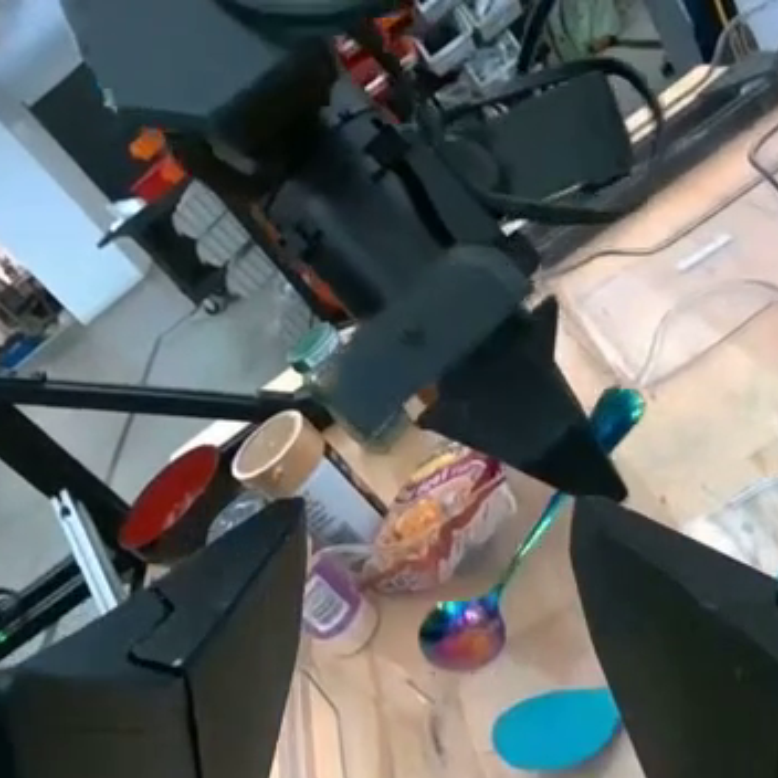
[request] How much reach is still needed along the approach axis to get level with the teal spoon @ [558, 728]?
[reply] Approximately 5.7in
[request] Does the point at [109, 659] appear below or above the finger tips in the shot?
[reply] Below
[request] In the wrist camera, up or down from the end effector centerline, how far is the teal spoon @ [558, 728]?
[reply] Down 7.4in
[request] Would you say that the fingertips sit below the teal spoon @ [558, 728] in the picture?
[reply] No
